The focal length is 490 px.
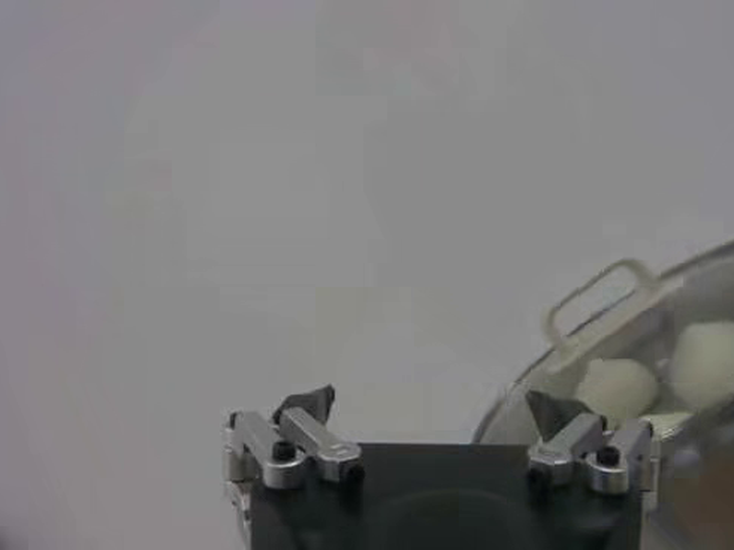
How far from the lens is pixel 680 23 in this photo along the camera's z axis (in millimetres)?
615

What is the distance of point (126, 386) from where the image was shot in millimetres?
774

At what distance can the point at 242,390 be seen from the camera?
2.434 ft

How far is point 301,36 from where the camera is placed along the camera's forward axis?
28.48 inches

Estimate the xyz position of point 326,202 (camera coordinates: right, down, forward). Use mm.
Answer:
(-57, -106, 729)

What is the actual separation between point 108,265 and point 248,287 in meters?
0.226

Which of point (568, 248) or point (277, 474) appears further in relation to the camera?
point (568, 248)

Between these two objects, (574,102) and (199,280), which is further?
(199,280)

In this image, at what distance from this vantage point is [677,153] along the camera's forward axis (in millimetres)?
620

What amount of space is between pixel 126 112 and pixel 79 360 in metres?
0.384

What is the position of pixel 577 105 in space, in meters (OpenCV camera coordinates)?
(0.287, -0.231, 0.645)

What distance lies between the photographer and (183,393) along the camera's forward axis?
2.486 ft

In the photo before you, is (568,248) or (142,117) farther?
(142,117)

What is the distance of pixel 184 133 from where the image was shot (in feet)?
2.508

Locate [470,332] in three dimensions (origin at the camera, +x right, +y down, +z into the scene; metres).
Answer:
(0.147, 0.081, 0.686)

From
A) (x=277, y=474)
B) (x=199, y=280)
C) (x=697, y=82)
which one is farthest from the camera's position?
(x=199, y=280)

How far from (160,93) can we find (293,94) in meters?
0.204

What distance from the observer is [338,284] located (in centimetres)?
72.3

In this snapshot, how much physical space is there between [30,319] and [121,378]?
0.580 feet

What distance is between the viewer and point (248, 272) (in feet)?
2.455

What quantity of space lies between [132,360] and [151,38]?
0.484 metres

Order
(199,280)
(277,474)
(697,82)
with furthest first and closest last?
(199,280)
(697,82)
(277,474)

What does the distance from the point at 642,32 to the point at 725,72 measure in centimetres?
12.2
